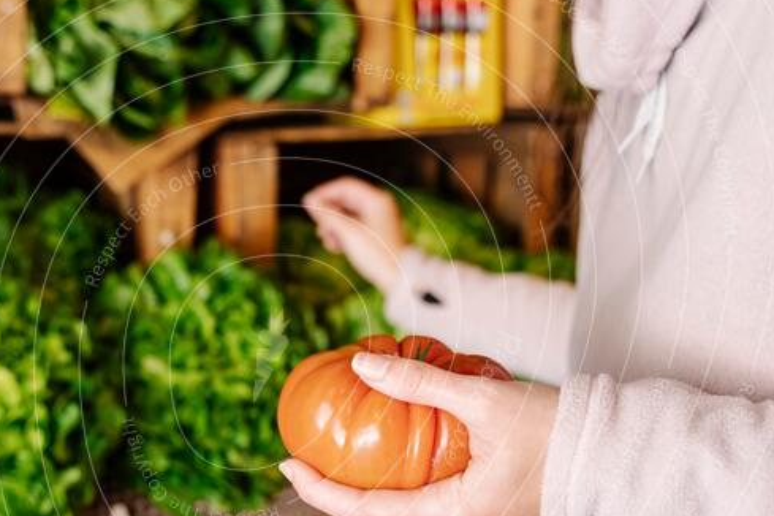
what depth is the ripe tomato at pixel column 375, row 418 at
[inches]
29.9 inches
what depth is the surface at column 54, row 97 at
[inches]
40.6 inches
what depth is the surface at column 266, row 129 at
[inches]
44.9 inches
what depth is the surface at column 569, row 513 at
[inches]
28.8 inches
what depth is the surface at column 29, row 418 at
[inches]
41.0 inches
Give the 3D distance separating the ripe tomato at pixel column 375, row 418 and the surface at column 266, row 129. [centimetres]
43.7 centimetres
